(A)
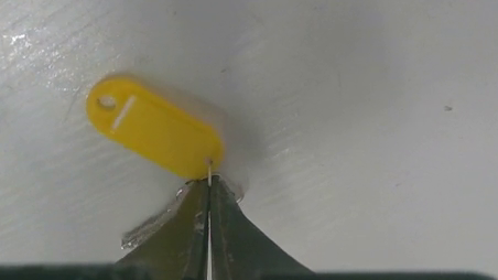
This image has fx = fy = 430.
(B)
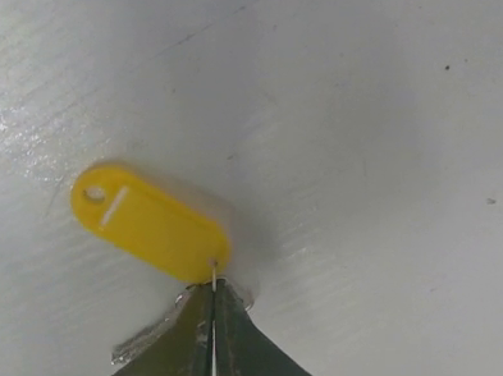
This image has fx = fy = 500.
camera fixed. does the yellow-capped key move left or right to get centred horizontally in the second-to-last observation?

right

